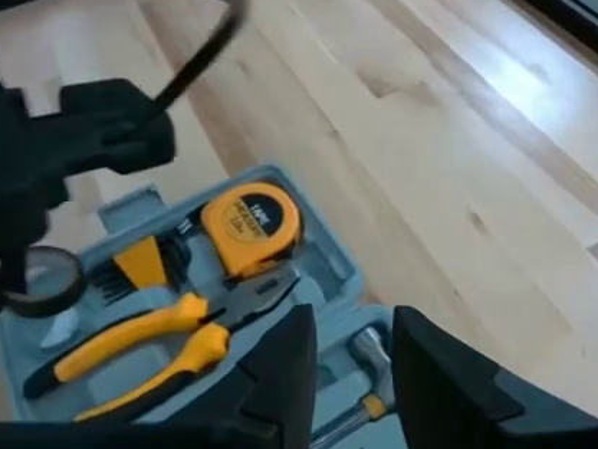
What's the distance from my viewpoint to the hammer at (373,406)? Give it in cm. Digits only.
24.8
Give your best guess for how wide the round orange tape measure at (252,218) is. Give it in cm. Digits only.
5.7
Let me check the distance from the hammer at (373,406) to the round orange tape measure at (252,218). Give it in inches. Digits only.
5.4
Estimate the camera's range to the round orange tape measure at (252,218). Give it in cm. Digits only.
30.1
